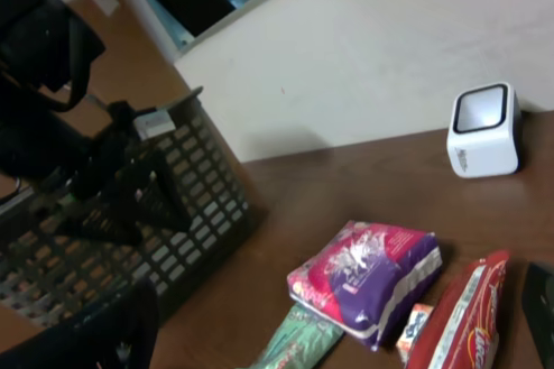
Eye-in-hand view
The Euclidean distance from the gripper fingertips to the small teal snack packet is 30.8 centimeters.
